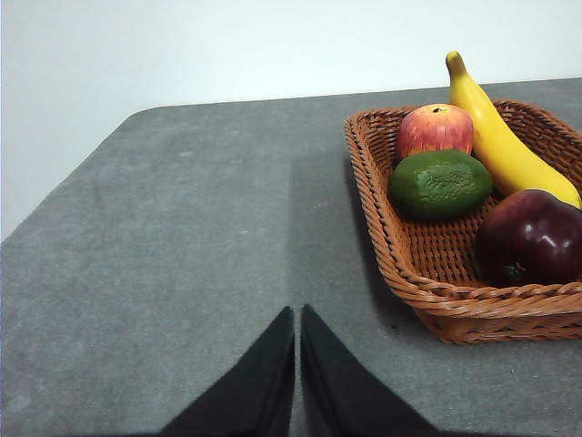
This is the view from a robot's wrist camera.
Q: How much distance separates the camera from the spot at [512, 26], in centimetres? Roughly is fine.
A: 66 centimetres
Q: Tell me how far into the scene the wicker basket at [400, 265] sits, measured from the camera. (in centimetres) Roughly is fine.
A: 22 centimetres
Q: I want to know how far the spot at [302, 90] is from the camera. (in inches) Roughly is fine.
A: 28 inches
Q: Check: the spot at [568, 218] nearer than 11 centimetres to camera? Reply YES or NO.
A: NO
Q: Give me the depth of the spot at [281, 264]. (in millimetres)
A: 330 millimetres
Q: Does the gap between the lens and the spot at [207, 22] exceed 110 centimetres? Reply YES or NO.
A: NO
